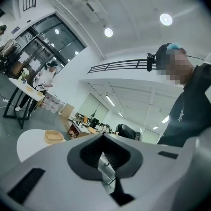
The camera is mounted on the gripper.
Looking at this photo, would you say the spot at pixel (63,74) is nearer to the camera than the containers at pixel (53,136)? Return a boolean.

False

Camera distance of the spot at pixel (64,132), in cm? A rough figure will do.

171 centimetres

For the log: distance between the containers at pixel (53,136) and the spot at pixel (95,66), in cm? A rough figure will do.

433 centimetres

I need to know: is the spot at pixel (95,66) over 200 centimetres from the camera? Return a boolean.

True

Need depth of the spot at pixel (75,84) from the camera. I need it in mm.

3465 millimetres

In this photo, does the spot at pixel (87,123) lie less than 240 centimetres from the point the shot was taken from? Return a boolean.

False

